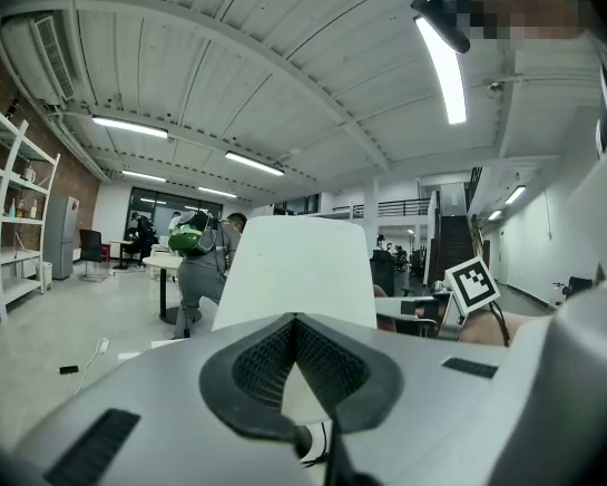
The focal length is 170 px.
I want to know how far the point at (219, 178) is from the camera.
About 426.7 cm.
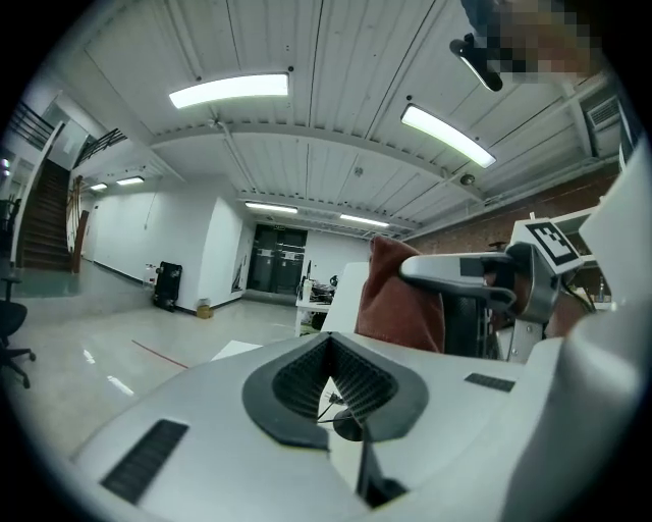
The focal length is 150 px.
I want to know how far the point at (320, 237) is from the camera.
About 466.4 cm.
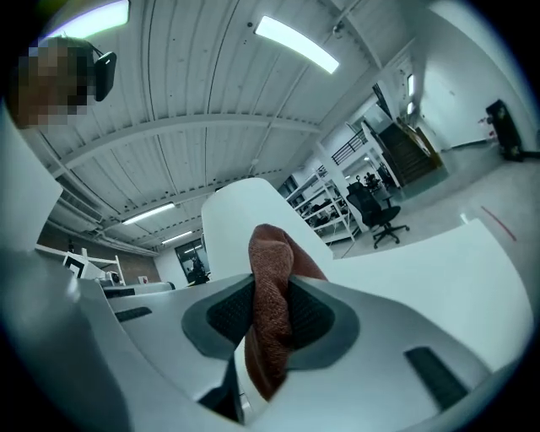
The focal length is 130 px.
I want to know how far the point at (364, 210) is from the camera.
About 191.9 cm.
